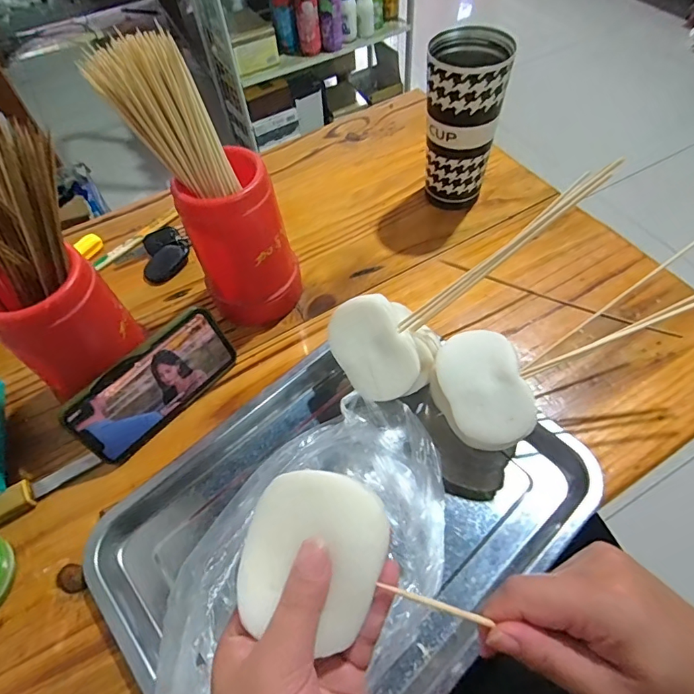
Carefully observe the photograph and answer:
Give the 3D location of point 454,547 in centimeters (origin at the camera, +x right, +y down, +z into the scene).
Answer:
(8.2, 15.4, 35.8)

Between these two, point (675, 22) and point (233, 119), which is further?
point (675, 22)

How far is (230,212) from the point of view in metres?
0.389

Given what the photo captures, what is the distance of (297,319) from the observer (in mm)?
490

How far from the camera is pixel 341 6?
1338 millimetres

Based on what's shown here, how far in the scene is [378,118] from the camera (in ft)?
2.218

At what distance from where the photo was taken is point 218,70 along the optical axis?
1.494m

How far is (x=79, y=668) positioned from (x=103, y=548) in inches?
3.09

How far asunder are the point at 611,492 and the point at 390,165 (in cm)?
46.3

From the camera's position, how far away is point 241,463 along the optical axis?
0.410 m

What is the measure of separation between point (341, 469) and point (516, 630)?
0.192 metres

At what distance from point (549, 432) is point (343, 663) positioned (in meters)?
0.250

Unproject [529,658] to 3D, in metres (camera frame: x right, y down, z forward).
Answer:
(0.084, 0.143, 0.214)

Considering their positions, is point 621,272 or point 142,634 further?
point 621,272

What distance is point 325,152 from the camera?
0.636 meters

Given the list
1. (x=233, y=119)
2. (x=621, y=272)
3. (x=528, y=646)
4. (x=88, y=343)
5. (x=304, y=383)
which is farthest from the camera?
(x=233, y=119)

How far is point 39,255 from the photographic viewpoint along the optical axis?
0.336 m

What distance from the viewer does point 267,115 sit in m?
1.474

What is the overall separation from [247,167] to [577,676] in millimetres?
410

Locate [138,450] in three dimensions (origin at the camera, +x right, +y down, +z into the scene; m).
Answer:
(-0.187, 0.093, 0.420)

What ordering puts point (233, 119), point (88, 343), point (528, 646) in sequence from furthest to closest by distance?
point (233, 119)
point (88, 343)
point (528, 646)

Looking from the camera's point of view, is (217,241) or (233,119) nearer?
(217,241)

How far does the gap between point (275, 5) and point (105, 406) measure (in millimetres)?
1408
